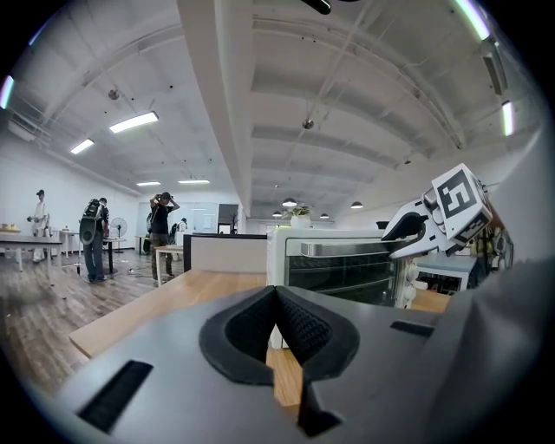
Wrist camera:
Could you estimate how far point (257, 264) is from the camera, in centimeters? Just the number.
88.4
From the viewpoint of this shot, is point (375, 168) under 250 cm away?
No
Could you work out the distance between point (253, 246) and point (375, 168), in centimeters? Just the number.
552.7
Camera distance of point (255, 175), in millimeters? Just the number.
5012
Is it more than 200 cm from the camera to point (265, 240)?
No
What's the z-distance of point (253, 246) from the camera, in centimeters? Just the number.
89.2
